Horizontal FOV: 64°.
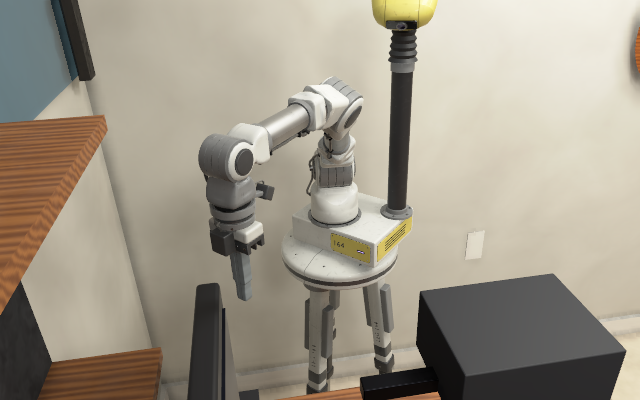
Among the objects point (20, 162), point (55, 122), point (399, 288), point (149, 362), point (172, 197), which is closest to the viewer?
point (20, 162)

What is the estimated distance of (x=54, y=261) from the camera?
3.866ft

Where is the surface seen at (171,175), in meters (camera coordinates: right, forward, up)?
(-0.504, 1.736, 0.083)

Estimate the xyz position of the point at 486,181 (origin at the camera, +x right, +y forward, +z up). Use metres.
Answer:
(0.636, 1.953, 0.071)

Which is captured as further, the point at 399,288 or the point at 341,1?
the point at 399,288

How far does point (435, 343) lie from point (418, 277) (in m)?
1.554

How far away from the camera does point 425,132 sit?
181.6cm

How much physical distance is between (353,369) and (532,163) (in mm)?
1159

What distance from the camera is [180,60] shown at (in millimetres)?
1567

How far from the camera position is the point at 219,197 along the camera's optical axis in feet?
2.437

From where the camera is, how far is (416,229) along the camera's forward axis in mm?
2004

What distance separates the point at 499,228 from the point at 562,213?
0.886 ft

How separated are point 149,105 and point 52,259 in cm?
62.8

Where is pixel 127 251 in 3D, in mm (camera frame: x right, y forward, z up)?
(-692, 1837, -185)

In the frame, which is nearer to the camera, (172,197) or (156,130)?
(156,130)

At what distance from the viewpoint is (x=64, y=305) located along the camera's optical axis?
1.209 m

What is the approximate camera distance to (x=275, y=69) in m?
1.627

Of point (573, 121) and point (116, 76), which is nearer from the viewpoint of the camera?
point (116, 76)

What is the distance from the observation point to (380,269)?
1.375m

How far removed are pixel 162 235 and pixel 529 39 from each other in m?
1.439

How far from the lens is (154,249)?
1857mm

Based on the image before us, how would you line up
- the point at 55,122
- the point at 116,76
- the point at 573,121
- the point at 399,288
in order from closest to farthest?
the point at 55,122 < the point at 116,76 < the point at 573,121 < the point at 399,288

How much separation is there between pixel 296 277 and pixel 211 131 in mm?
599
